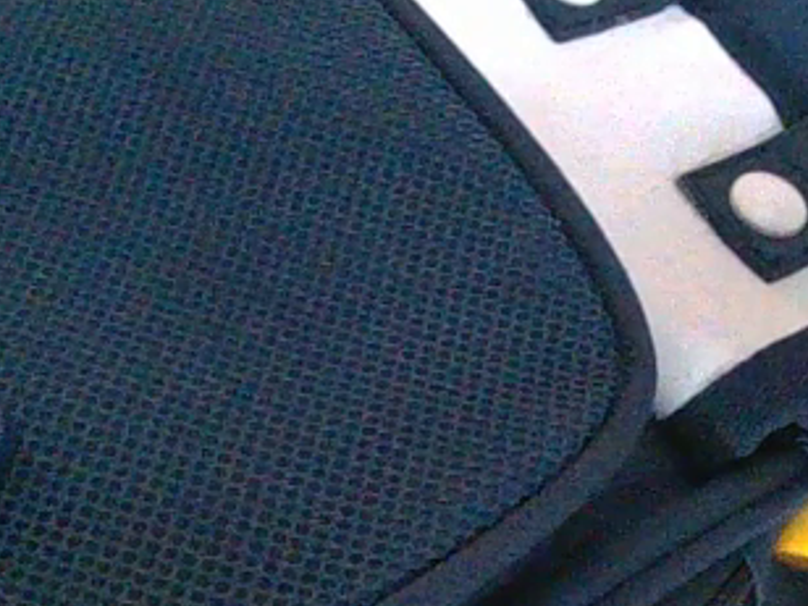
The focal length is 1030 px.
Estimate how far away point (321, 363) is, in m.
0.13
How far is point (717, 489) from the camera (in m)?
0.15
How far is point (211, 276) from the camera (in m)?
0.14
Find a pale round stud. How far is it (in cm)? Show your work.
Location: (767, 203)
Edges: (732, 185), (807, 223)
Apparent size = √((807 - 732)² + (223 - 185)²) = 84 px
Actual size ≈ 1.4 cm
Depth = focal length × actual size / apparent size = 1030 × 1.4 / 84 = 17.2 cm
